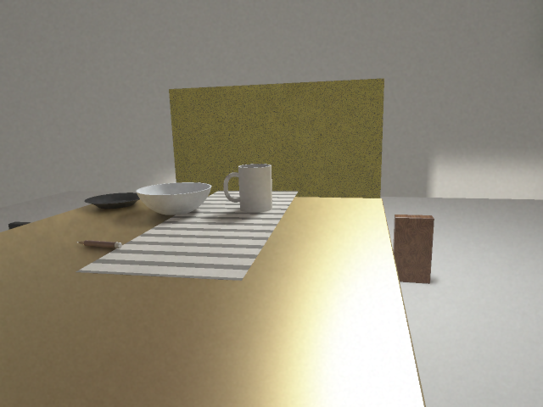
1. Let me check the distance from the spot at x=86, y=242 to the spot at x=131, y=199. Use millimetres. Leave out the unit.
385
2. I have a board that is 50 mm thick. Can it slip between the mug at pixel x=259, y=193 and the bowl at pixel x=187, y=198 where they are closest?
No.
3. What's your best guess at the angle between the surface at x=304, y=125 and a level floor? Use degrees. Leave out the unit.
90
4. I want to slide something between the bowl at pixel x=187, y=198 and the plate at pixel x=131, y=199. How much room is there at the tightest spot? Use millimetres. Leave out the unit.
50
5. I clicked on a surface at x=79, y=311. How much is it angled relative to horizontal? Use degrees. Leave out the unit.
0
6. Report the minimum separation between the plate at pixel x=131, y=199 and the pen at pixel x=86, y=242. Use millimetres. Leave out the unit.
266
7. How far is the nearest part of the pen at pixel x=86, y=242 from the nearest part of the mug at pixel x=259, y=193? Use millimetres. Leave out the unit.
287
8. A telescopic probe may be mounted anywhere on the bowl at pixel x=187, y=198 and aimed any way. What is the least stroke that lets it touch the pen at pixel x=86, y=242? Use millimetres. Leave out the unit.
182
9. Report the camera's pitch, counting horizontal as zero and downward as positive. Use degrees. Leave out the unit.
12
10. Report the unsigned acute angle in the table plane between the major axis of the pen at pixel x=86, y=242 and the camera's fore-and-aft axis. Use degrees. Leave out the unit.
74
